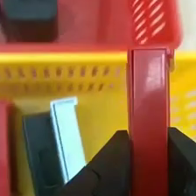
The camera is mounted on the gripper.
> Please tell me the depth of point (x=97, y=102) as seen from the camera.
Estimated at 206 millimetres.
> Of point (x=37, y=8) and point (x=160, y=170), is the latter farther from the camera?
no
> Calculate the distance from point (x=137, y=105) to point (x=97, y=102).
That's roughly 112 millimetres.
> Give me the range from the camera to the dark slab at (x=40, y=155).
I'd say 163 millimetres.
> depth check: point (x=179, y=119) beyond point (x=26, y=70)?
yes
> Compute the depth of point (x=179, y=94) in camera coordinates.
Roughly 189 millimetres from the viewpoint.
